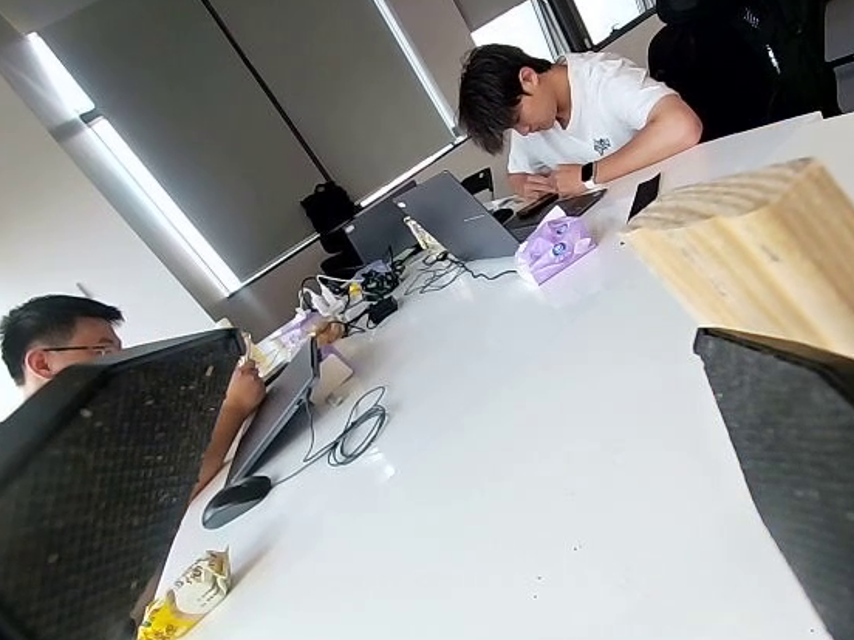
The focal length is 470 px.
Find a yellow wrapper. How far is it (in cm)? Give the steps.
Pixel: (200, 588)
Opposite edges: (172, 588), (200, 619)
Span in the image = √((200 − 172)² + (619 − 588)²) = 42 px
Real span ≈ 4.2 cm
Depth = focal length × real span ÷ span in the image = 470 × 4.2 ÷ 42 = 47.0 cm
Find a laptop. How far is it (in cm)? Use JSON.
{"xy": [441, 204], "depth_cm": 97.0}
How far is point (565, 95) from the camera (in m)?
1.123
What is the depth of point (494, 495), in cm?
40.6
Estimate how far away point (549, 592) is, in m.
0.302
